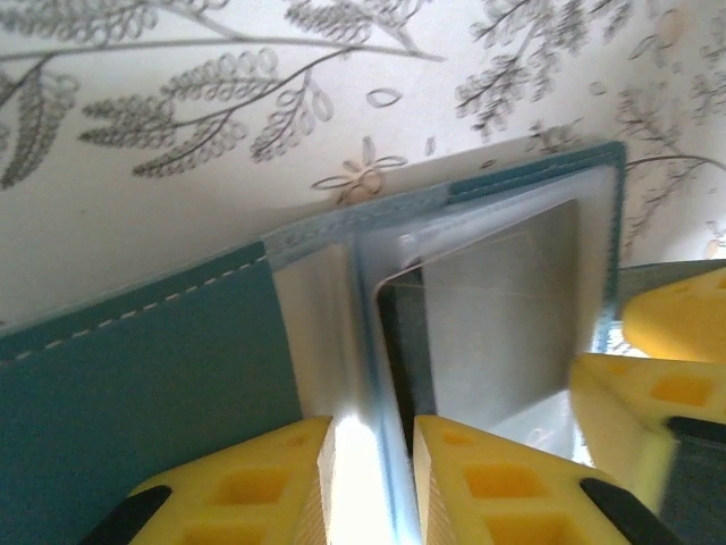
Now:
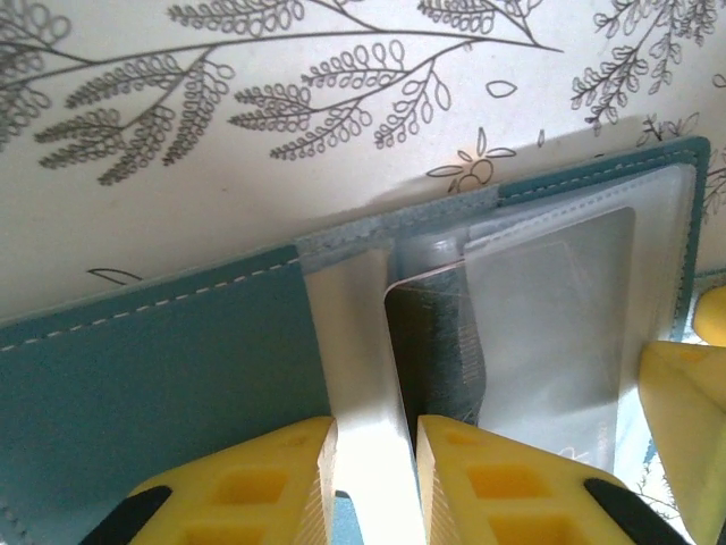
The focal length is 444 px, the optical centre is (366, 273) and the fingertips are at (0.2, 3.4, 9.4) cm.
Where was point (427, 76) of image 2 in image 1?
[302, 86]
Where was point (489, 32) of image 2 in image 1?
[364, 41]
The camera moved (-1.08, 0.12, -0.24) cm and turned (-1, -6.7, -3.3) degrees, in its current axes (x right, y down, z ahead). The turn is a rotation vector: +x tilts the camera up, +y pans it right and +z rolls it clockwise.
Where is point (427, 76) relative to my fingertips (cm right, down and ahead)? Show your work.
Same point in image 1: (302, 86)
Lens distortion: small
With the camera's turn undone = (302, 86) rotated by (1, 6.7, 3.3) degrees = (365, 77)
Shift in x = 365 - 427 = -62 px
Pixels from centre = 365 - 366 = -1 px
Depth = (focal length * move right - pixels from centre * move ahead) / shift = (444 * (-1.08) - (-1) * (-0.24)) / (-62) = (-479.52 - 0.24) / (-62) = -479.76 / (-62) = 7.7 cm
Right of the camera = (x - centre x) * depth / focal length = (427 - 366) * 7.7 / 444 = 1.1 cm
Down from the camera = (y - centre y) * depth / focal length = (76 - 273) * 7.7 / 444 = -3.4 cm
From the fingertips = (right, down, depth) - fingertips = (1.1, -3.4, 7.7) - (0.2, 3.4, 9.4) = (0.9, -6.8, -1.7) cm
Between the fingers? no
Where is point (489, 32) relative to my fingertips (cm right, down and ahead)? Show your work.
Same point in image 1: (364, 41)
Lens distortion: small
With the camera's turn undone = (364, 41) rotated by (1, 6.7, 3.3) degrees = (430, 31)
Shift in x = 430 - 489 = -59 px
Pixels from centre = 430 - 366 = 64 px
Depth = (focal length * move right - pixels from centre * move ahead) / shift = (444 * (-1.08) - 64 * (-0.24)) / (-59) = (-479.52 - (-15.36)) / (-59) = -464.16 / (-59) = 7.9 cm
Right of the camera = (x - centre x) * depth / focal length = (489 - 366) * 7.9 / 444 = 2.2 cm
Down from the camera = (y - centre y) * depth / focal length = (32 - 273) * 7.9 / 444 = -4.3 cm
From the fingertips = (right, down, depth) - fingertips = (2.2, -4.3, 7.9) - (0.2, 3.4, 9.4) = (2.0, -7.7, -1.5) cm
Between the fingers? no
